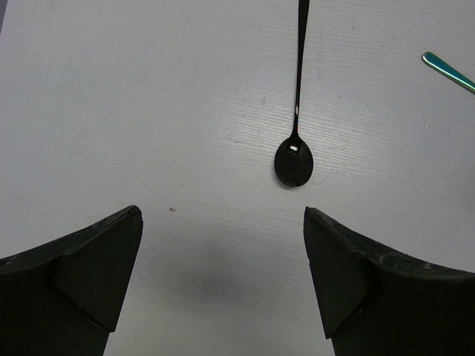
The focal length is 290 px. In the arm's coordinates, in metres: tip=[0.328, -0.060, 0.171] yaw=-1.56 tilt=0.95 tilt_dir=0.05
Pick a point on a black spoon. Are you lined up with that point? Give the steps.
Black spoon: at (294, 159)
Going straight down, the gripper lands at: (236, 205)
Error right in the picture ~ 0.058 m
Error up in the picture ~ 0.046 m
Picture right, in the arm's axes = (cos(yaw), sin(yaw)) = (cos(-1.56), sin(-1.56)) = (0.011, -1.000)
Picture up, in the arm's axes = (-sin(yaw), cos(yaw)) = (1.000, 0.011)
Move = error right * picture right + error up * picture up = 0.058 * (0.011, -1.000) + 0.046 * (1.000, 0.011) = (0.047, -0.057) m
Goal = tip + move = (0.328, -0.060) + (0.047, -0.057) = (0.375, -0.117) m
Distance to move = sqrt(0.047**2 + (-0.057)**2) = 0.074 m
Lined up (within 0.02 m)? 0.074 >= 0.02, so no
